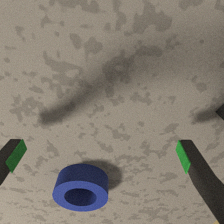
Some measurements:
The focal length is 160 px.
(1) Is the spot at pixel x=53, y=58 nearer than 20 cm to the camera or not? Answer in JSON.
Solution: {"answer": true}
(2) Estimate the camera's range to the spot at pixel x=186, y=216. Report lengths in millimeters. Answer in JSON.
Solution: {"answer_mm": 219}
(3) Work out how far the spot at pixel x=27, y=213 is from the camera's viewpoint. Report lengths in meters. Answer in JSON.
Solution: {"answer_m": 0.213}
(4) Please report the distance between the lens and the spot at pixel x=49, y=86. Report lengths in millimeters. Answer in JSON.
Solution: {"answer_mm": 116}
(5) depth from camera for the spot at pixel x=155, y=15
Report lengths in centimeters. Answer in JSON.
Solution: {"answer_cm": 9.2}
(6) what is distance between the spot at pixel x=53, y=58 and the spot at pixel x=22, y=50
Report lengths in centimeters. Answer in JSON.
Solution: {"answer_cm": 2.0}
